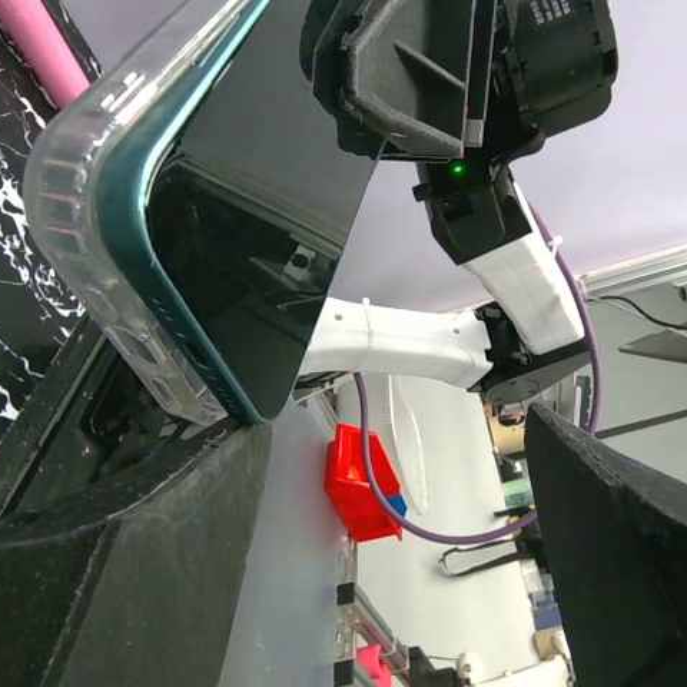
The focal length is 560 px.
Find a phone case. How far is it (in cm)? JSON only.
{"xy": [78, 142], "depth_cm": 7.6}
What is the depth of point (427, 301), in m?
0.849
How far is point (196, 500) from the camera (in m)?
0.095
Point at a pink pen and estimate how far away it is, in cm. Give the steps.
Pixel: (52, 72)
Edge pixels: (23, 55), (58, 32)
Apparent span = √((58 - 23)² + (55 - 32)²) = 42 px
Real span ≈ 3.3 cm
Depth = focal length × real span / apparent span = 560 × 3.3 / 42 = 44.0 cm
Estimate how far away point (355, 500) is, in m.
0.868
